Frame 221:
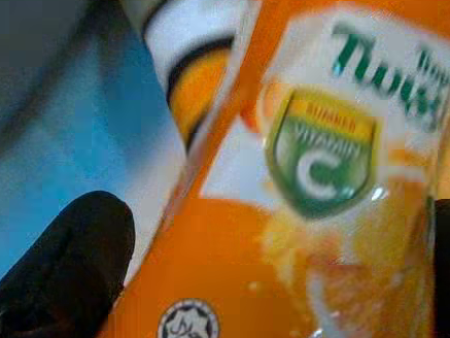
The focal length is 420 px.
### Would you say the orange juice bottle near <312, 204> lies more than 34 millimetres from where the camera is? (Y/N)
Y

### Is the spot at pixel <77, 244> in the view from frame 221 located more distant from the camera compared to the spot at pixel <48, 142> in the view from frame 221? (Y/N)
N

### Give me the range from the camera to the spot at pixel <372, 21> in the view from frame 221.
73 millimetres

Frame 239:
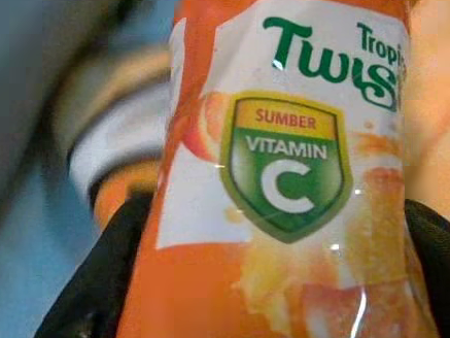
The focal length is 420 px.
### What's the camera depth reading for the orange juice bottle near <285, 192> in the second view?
64 millimetres

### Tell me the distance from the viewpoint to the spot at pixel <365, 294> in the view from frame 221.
63 millimetres

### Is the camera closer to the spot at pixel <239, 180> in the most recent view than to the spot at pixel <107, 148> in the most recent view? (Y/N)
Y

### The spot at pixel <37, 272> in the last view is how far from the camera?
192 millimetres

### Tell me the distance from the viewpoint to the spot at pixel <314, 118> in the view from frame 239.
68 millimetres

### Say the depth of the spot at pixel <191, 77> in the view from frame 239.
78 millimetres

